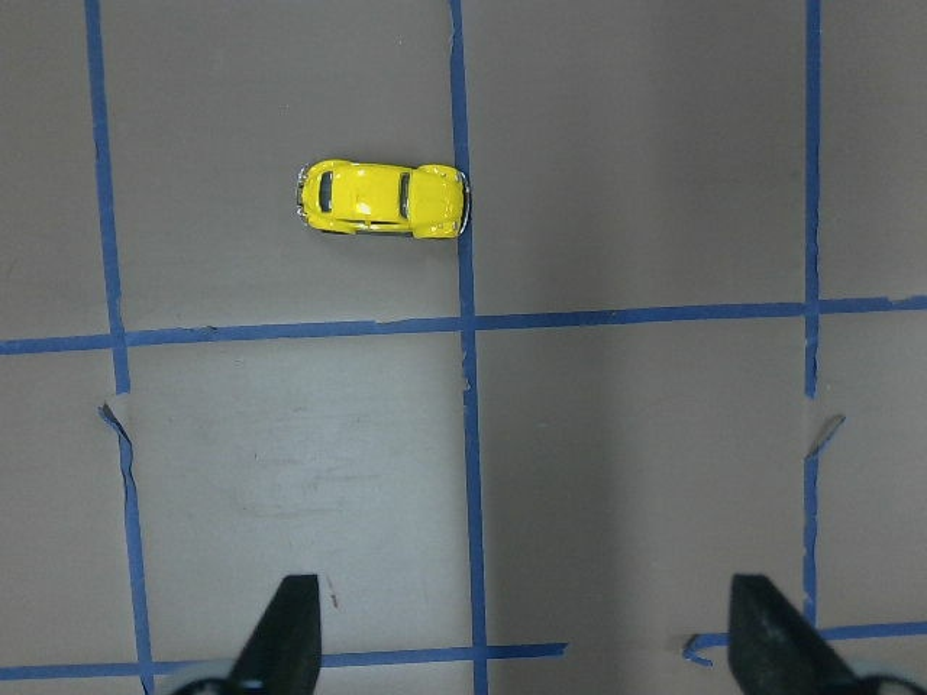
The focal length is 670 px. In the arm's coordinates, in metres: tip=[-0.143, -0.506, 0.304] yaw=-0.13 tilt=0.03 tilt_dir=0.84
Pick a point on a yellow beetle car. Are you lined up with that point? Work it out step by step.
Yellow beetle car: at (342, 196)
Going straight down, the gripper lands at: (478, 395)
Gap right in the image: about -0.087 m
Gap up in the image: about 0.133 m
Image right, in the arm's axes = (cos(yaw), sin(yaw)) = (cos(-0.13), sin(-0.13)) = (0.992, -0.130)
Image up, in the arm's axes = (-sin(yaw), cos(yaw)) = (0.130, 0.992)
Move = gap right * image right + gap up * image up = -0.087 * (0.992, -0.130) + 0.133 * (0.130, 0.992) = (-0.069, 0.143) m
Target = tip + move = (-0.143, -0.506) + (-0.069, 0.143) = (-0.212, -0.363) m
Distance to move = sqrt((-0.069)^2 + 0.143^2) = 0.159 m
Lined up (within 0.02 m)? 0.159 >= 0.02, so no
